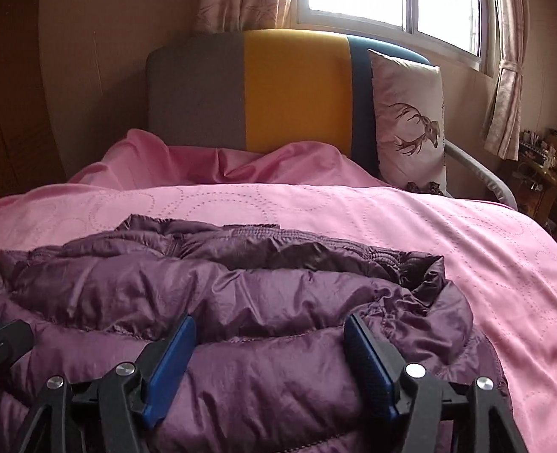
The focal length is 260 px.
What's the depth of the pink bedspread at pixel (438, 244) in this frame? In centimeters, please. 30.1 cm
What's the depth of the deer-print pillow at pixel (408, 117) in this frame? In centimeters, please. 75.4 cm
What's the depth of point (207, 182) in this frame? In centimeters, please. 84.6 cm
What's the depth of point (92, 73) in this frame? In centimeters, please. 87.1 cm
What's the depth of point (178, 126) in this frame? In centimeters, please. 83.8 cm
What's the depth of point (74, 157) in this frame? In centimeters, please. 108.4 cm
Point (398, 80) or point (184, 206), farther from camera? Point (398, 80)
